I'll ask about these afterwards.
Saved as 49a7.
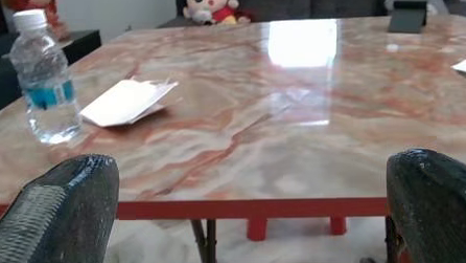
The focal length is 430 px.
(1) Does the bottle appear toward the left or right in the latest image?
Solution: left
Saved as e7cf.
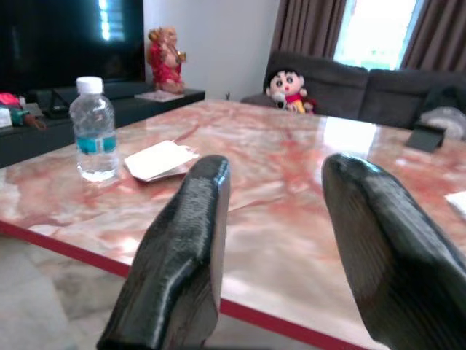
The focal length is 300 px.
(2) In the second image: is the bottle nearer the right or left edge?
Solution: left
